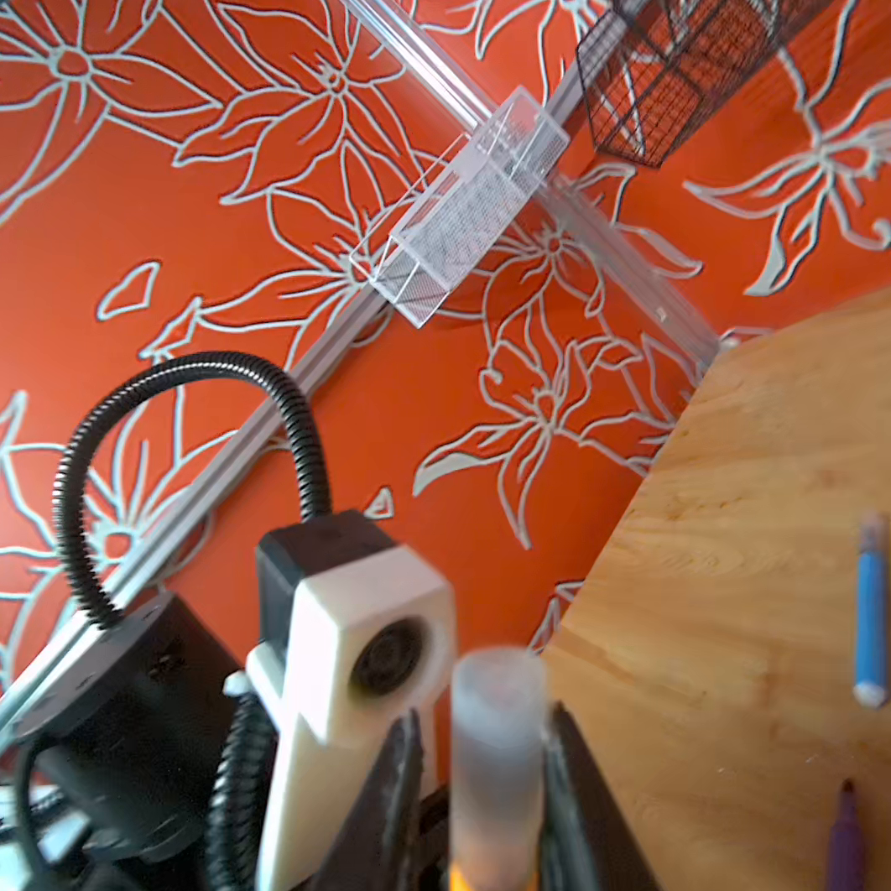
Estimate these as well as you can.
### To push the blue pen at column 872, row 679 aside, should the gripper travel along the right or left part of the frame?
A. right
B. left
A

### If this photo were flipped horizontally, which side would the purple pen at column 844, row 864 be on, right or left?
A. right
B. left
B

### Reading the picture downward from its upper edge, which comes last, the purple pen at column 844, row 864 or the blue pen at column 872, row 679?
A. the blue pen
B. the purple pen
B

